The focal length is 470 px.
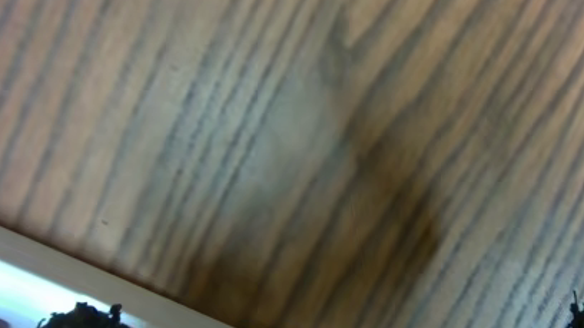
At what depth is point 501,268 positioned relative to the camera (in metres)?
0.13

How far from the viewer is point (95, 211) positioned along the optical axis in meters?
0.14

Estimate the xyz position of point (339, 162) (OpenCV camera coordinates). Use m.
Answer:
(0.014, 0.000, 0.135)

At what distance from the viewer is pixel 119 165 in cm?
14.2

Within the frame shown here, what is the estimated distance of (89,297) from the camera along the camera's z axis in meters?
0.13

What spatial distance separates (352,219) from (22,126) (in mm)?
101

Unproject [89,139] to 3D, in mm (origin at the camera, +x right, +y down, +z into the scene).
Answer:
(-58, -7, 143)

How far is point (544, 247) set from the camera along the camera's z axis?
0.425 feet

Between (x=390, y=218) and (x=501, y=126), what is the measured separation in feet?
0.14

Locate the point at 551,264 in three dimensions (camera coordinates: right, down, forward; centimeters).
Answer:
(7.7, 3.0, 13.0)

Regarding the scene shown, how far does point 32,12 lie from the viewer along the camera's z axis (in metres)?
0.14

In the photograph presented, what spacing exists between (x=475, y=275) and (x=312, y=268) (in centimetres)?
4.8

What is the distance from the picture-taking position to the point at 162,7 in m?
0.14

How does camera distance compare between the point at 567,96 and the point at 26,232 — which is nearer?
the point at 567,96

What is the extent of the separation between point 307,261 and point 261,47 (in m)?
0.06

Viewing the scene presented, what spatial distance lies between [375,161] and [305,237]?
1.20 inches

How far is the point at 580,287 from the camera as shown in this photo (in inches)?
5.07

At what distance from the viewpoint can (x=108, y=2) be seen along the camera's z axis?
5.51 inches
